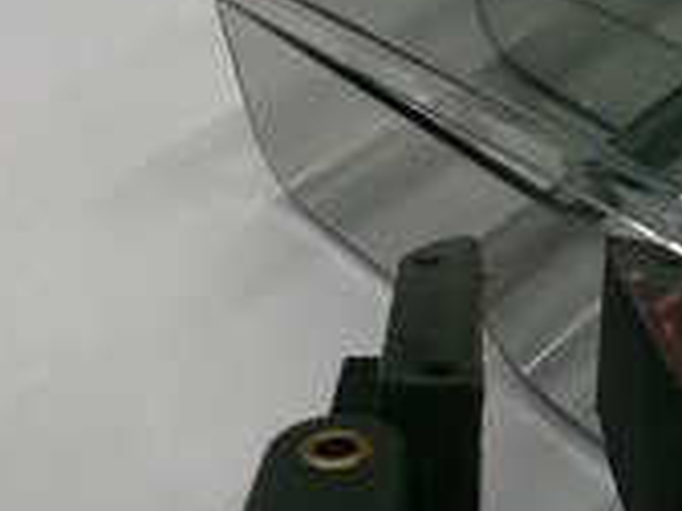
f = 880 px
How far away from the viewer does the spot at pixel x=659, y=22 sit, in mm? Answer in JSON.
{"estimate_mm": 204}
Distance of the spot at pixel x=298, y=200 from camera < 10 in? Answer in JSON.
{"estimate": true}
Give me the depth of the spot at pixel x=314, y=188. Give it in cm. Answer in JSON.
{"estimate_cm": 16.6}
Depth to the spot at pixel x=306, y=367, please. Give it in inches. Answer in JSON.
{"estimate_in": 6.0}
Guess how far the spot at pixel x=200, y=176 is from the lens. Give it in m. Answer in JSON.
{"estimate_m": 0.188}
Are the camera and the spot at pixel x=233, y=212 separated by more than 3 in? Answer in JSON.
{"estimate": true}
